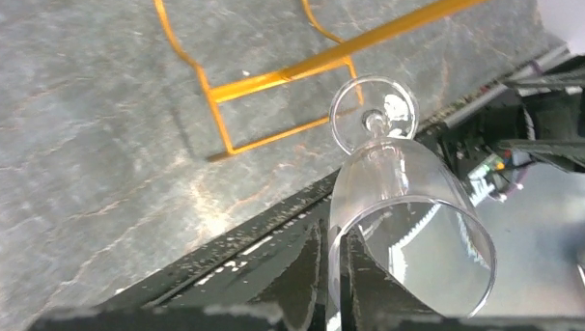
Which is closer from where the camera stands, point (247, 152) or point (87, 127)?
point (87, 127)

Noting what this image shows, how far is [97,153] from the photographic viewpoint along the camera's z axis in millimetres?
339

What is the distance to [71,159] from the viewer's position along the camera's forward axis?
0.331 m

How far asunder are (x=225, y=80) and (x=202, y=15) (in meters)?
0.059

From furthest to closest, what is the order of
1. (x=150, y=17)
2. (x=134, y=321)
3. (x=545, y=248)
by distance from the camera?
1. (x=545, y=248)
2. (x=150, y=17)
3. (x=134, y=321)

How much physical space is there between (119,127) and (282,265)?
0.191 meters

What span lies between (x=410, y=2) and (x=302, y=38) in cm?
17.6

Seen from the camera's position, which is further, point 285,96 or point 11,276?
point 285,96

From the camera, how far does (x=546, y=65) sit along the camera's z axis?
26.53 inches

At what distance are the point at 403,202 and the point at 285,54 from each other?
0.310 metres

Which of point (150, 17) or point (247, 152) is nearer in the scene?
point (150, 17)

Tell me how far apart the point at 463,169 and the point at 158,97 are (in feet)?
1.275

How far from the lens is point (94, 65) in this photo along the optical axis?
0.341 m

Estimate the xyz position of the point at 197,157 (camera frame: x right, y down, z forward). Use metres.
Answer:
(-0.081, -0.006, 0.377)

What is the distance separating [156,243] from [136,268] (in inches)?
0.96

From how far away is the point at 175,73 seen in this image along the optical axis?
0.371 meters

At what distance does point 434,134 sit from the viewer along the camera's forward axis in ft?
1.729

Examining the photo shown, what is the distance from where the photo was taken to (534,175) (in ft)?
2.092

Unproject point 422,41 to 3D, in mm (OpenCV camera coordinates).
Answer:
(166, -159, 523)

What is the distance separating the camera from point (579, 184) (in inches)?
28.14

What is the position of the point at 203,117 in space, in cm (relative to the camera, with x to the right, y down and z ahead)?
(-7.7, -4.2, 38.1)

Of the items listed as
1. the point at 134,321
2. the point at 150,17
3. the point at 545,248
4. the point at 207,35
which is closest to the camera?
the point at 134,321

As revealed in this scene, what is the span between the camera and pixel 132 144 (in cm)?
35.2
